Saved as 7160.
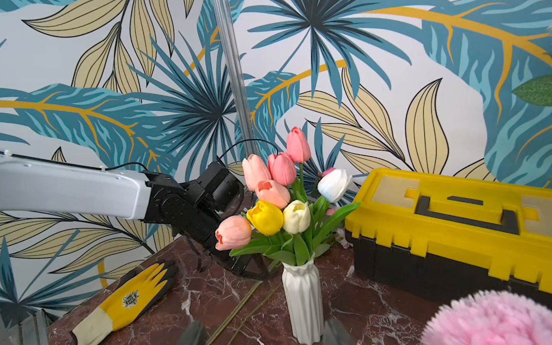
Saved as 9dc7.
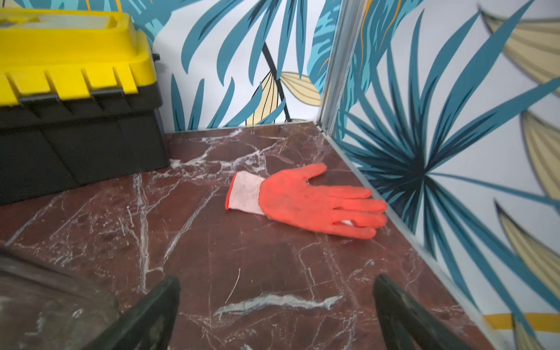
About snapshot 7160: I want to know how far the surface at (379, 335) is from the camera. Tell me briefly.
Its depth is about 18.5 in.

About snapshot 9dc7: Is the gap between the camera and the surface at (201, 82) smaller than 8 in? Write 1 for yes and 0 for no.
0

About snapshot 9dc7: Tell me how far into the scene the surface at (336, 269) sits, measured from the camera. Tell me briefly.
Around 9.1 in.

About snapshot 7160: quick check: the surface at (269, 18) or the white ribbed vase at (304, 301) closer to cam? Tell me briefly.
Going with the white ribbed vase at (304, 301).

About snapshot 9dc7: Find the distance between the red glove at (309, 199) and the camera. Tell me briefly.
11.5 in or so.

